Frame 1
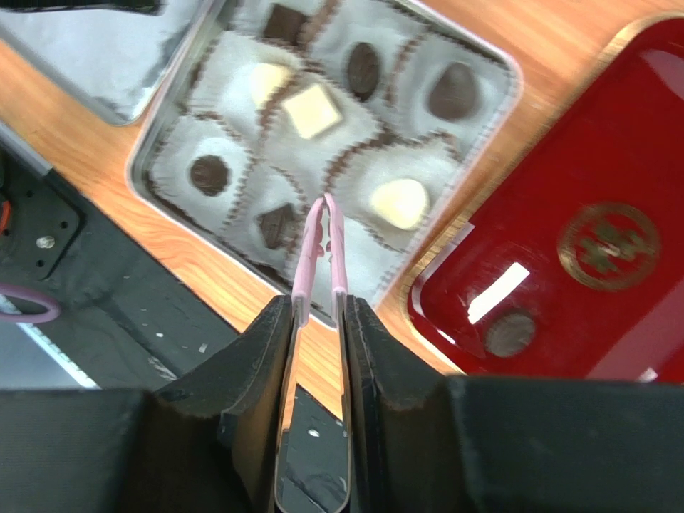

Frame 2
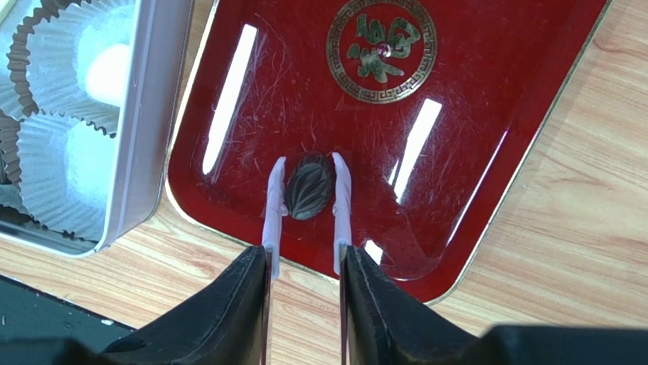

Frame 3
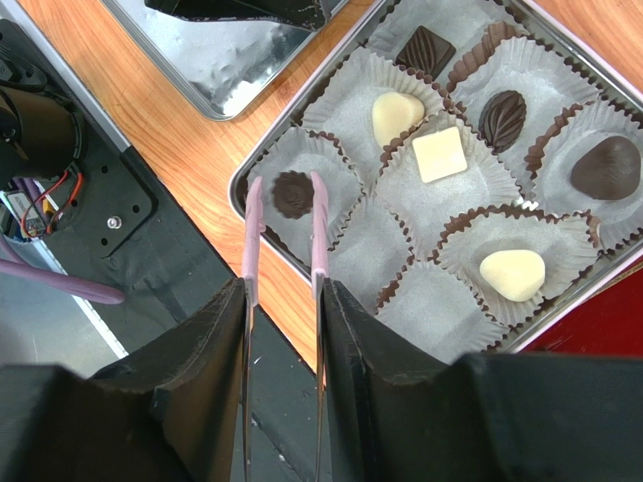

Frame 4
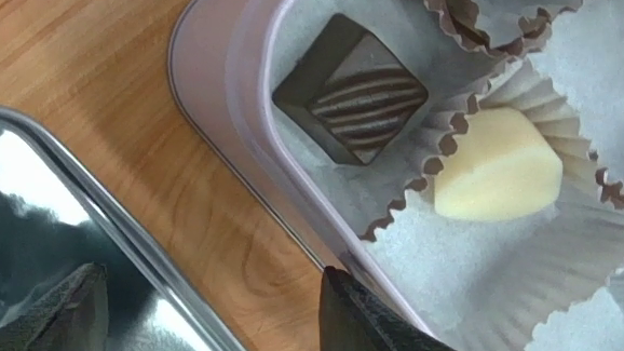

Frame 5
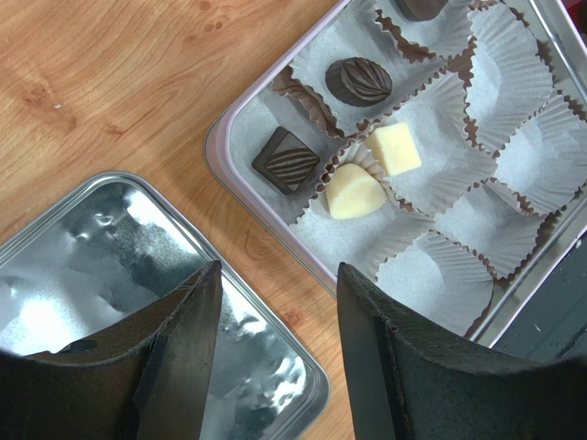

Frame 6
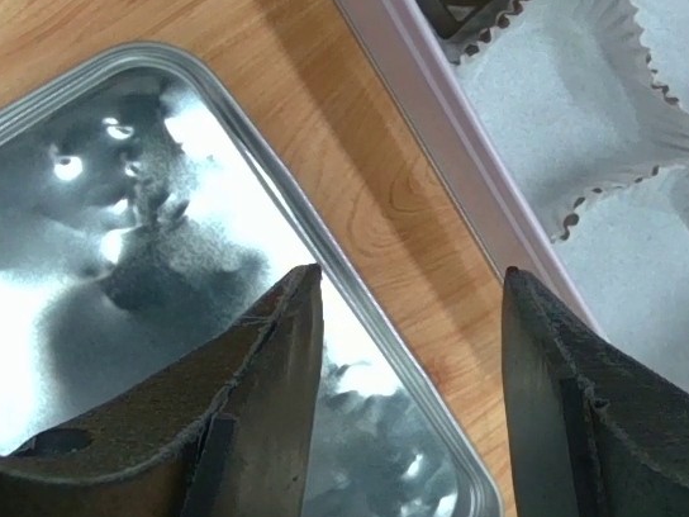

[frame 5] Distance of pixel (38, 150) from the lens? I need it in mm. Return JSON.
{"value_mm": 183}
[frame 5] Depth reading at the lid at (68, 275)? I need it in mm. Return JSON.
{"value_mm": 191}
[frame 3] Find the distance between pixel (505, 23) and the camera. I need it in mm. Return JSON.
{"value_mm": 247}
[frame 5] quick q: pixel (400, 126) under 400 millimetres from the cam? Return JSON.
{"value": true}
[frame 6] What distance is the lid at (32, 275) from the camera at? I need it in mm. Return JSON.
{"value_mm": 225}
